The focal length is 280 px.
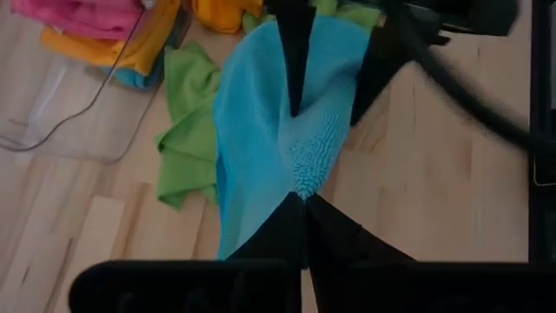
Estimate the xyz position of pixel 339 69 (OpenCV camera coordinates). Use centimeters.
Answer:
(4.4, -6.6, 20.9)

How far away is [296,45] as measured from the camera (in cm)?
17.3

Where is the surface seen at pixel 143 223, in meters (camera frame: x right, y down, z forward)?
(-0.152, 0.072, 0.312)

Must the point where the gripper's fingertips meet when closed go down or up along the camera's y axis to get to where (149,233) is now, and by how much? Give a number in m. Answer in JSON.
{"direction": "down", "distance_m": 0.063}

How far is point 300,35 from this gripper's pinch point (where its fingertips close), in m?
0.109

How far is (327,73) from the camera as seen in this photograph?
0.207 m

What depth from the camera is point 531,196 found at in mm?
287

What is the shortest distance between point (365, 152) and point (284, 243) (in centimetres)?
26.5

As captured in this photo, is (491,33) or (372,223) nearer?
(491,33)

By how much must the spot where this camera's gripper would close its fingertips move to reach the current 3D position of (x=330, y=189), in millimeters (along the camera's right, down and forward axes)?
(45, 14, 196)

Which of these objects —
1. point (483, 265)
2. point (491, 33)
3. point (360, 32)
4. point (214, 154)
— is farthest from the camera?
point (214, 154)

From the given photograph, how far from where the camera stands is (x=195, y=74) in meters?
0.317

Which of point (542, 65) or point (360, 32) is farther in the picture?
point (542, 65)

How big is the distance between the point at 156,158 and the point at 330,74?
8.89 inches

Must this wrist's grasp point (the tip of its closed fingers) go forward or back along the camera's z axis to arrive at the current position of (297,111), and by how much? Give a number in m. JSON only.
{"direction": "forward", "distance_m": 0.085}

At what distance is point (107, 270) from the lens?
3.4 cm

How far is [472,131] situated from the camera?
12.15 inches

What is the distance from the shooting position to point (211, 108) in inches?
11.16

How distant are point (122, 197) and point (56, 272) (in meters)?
0.105

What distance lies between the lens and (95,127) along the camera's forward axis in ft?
1.123

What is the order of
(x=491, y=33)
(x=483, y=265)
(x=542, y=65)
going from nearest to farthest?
(x=483, y=265)
(x=491, y=33)
(x=542, y=65)

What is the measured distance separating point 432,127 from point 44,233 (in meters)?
0.456

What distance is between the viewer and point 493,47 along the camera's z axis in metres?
0.328

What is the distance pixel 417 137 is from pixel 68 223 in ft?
1.337

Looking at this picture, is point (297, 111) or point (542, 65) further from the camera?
point (542, 65)

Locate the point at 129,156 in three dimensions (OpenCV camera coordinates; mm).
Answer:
(-179, -4, 331)

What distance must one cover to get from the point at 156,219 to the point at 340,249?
29.4 centimetres
